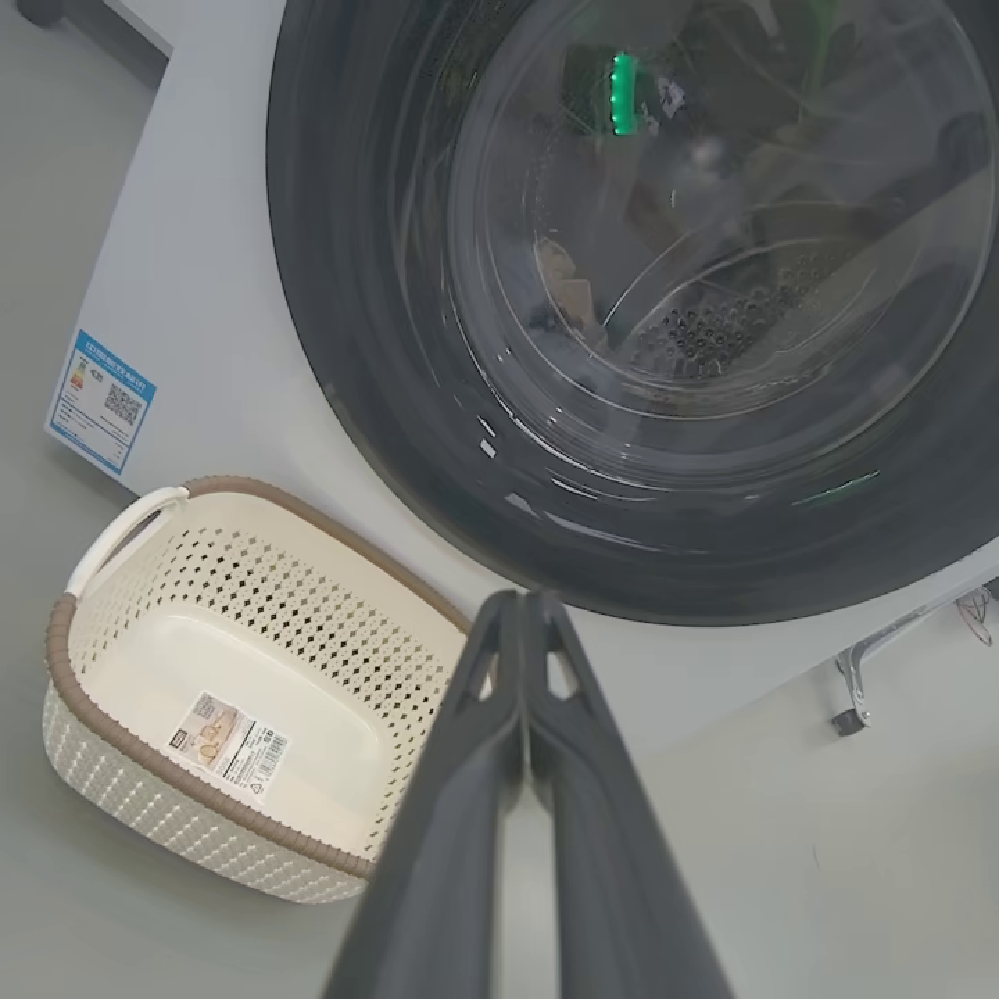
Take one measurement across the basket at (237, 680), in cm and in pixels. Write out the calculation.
Real size ≈ 24.7 cm
Edge pixels: (168, 848), (309, 508)
Apparent size = √((309 - 168)² + (848 - 508)²) = 368 px
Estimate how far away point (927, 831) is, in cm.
124.2
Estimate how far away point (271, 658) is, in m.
0.58
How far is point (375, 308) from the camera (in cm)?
41.0
